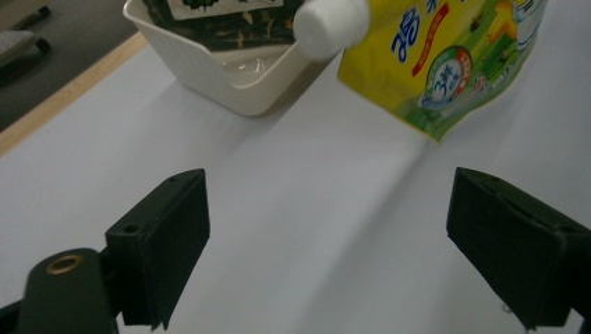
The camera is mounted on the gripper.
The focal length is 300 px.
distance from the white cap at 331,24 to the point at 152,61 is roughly 34 centimetres
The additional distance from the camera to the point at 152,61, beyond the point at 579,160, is 13 centimetres.
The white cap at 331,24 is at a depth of 10 centimetres.
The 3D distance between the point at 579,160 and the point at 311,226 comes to 22 centimetres.
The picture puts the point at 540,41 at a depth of 31 centimetres.
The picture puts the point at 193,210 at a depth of 9 centimetres.
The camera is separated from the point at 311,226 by 24 centimetres.
